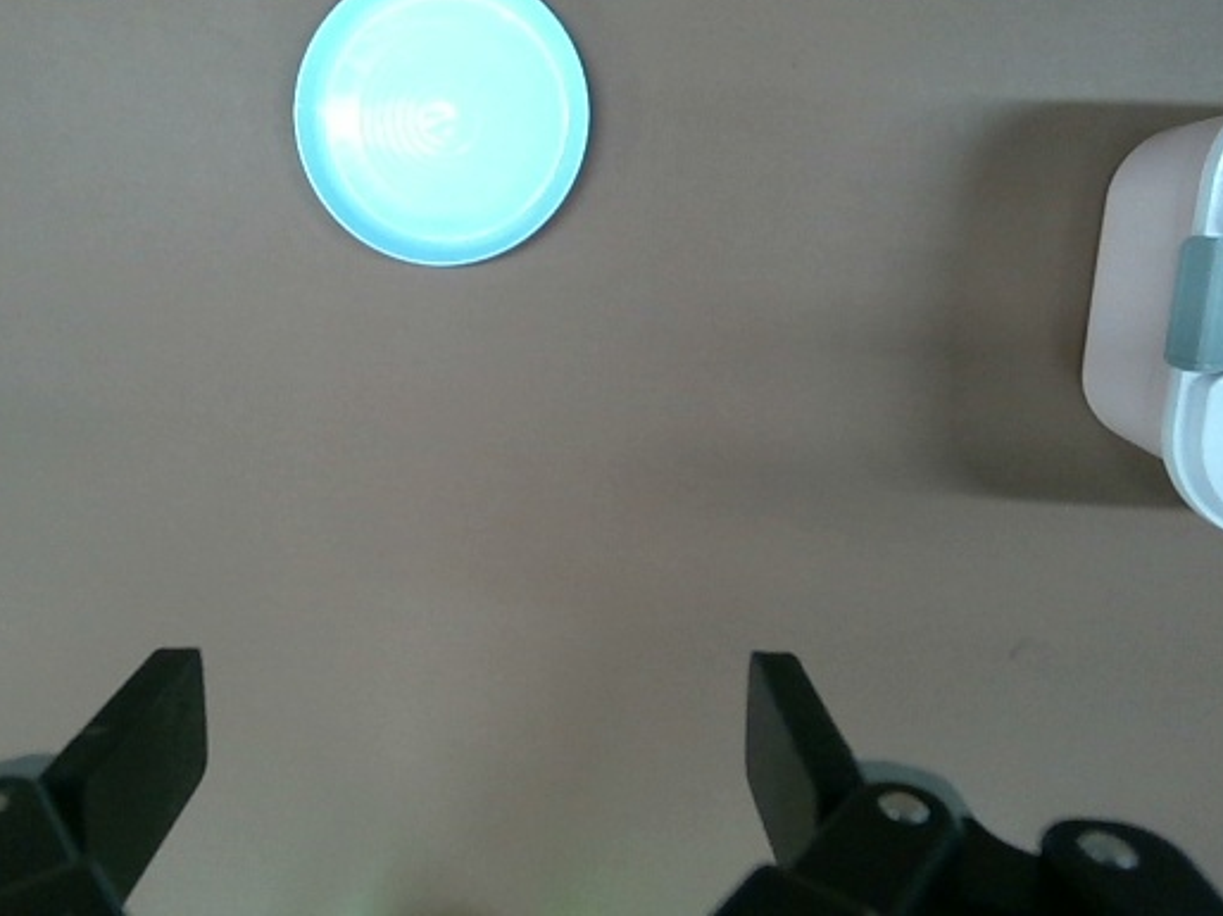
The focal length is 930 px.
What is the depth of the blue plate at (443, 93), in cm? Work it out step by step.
Physical span ≈ 18.4 cm
Opposite edges: (296, 114), (588, 114)
Span in the image = 588 − 296 = 292 px
Depth = focal length × physical span ÷ span in the image = 930 × 18.4 ÷ 292 = 58.6 cm
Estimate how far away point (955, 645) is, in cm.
63.0
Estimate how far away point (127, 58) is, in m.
0.595
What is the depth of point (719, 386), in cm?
61.0
